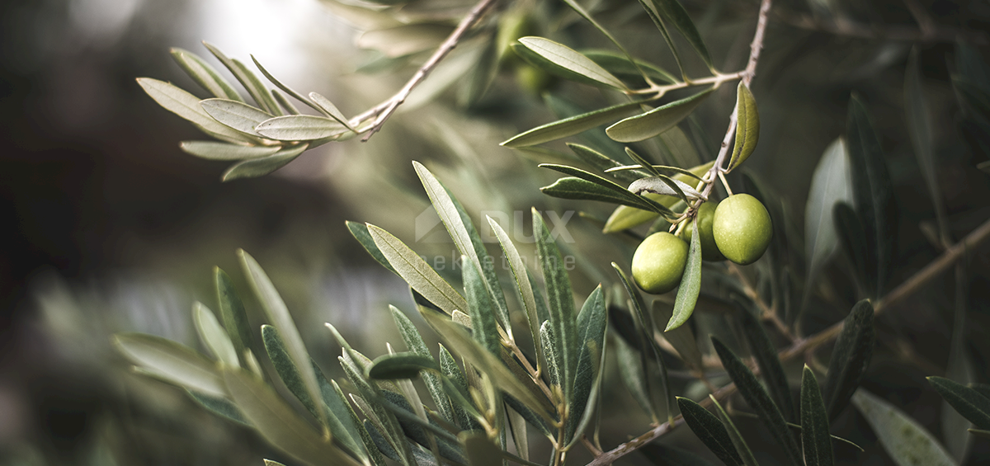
How wide is the olive fruit at pixel (742, 228), for grasping purposes? Tell me briefly. Answer: About 0.019 metres across.
What is the longest dimension of the pair of green olives? Answer in a sentence. Answer: I'd say 0.043 metres.
